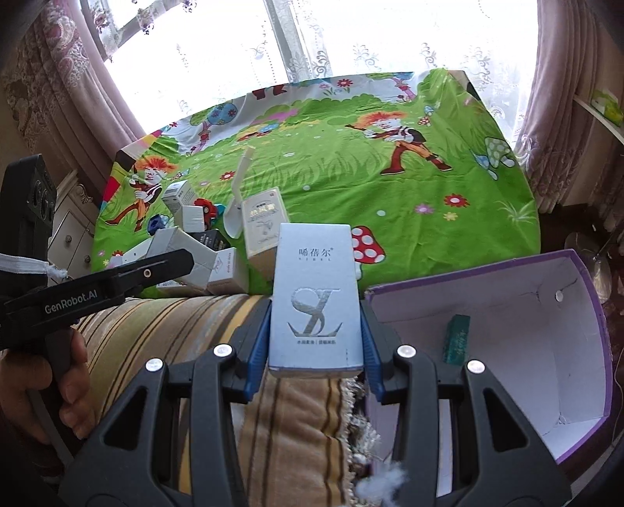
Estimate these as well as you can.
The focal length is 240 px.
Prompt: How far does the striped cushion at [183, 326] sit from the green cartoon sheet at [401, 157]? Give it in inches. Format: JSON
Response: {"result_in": 14.9}

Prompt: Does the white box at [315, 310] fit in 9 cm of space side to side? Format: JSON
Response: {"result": true}

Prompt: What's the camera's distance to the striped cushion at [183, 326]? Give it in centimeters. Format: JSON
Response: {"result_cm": 17.1}

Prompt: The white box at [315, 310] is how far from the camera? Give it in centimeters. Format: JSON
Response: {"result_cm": 10.5}

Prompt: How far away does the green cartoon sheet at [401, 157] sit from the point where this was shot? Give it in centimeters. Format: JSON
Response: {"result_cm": 35.9}

